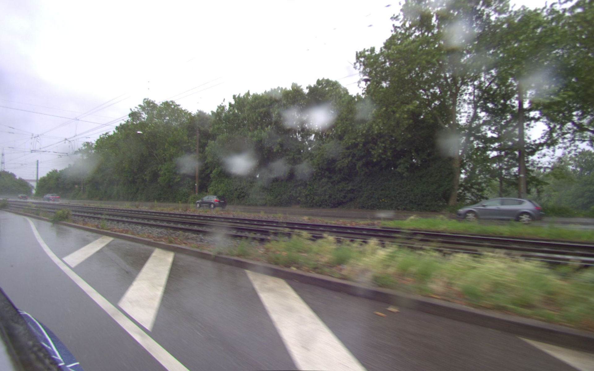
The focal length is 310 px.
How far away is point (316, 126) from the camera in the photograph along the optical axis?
34600 mm

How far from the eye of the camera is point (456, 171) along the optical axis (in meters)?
25.0

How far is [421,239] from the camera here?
10314 mm

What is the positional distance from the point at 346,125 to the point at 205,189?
1130 inches

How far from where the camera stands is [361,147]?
90.3ft

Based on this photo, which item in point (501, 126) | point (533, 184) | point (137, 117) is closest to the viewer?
point (533, 184)

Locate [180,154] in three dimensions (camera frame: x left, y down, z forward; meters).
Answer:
(17.68, -4.60, 48.97)

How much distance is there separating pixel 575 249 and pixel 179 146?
169ft

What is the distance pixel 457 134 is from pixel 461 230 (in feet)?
53.5

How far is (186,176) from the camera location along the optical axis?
48.3 m

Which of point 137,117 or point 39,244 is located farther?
point 137,117

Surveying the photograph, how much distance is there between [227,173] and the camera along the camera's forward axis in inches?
1726

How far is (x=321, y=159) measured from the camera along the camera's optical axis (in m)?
31.0

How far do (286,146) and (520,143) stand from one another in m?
21.8

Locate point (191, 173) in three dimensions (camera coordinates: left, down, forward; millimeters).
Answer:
(15952, -1651, 48561)

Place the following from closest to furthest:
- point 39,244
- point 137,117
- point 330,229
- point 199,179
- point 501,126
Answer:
point 39,244
point 330,229
point 501,126
point 199,179
point 137,117

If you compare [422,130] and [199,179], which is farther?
[199,179]

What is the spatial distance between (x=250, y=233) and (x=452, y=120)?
24684mm

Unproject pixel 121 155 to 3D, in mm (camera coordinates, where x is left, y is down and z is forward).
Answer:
(29344, -4863, 52964)

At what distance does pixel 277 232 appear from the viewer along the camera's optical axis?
10.6 meters

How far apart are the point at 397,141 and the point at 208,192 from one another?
2728cm

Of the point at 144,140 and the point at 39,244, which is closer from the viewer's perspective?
the point at 39,244

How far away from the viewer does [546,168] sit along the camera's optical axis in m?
24.8
